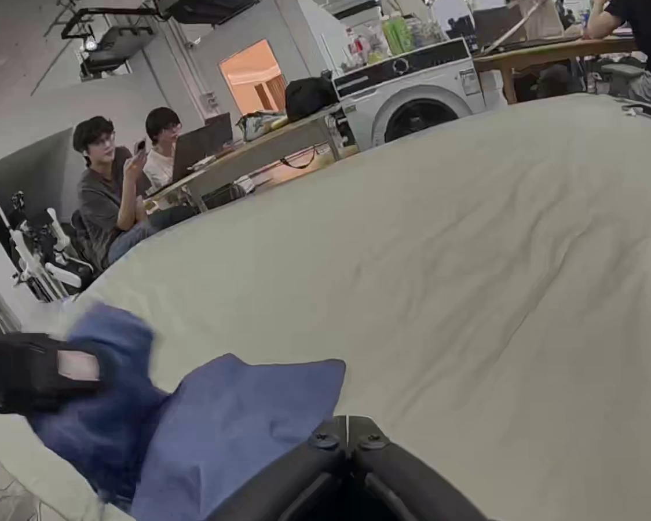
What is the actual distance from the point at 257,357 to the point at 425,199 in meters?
0.35

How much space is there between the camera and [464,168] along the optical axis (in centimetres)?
55.7

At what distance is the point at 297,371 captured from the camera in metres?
0.28

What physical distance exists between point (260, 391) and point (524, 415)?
0.21 meters

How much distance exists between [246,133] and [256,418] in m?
1.54

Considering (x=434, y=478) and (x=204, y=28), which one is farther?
(x=204, y=28)

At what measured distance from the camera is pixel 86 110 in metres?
4.15

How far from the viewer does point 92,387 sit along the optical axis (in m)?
0.18

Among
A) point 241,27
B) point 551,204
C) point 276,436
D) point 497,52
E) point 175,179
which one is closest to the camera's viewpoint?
point 276,436

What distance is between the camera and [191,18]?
4382mm

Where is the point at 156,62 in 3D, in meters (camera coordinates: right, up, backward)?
(-3.301, 3.831, -5.115)

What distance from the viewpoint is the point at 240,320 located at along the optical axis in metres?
0.42

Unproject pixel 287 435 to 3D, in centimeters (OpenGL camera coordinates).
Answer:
(-2.8, -12.1, -20.7)

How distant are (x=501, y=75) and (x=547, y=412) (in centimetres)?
143.5

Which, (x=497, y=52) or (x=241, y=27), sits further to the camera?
(x=241, y=27)

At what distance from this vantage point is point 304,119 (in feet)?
4.21

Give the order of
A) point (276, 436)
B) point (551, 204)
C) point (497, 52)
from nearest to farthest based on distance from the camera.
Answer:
point (276, 436) < point (551, 204) < point (497, 52)

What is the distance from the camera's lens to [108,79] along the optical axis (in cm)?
456.1

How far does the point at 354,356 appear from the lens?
28.0 cm

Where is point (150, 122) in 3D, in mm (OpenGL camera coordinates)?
(-1078, 851, -1744)

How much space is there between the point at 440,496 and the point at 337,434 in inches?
1.51

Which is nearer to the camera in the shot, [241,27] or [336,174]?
[336,174]

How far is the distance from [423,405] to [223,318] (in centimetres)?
31.2
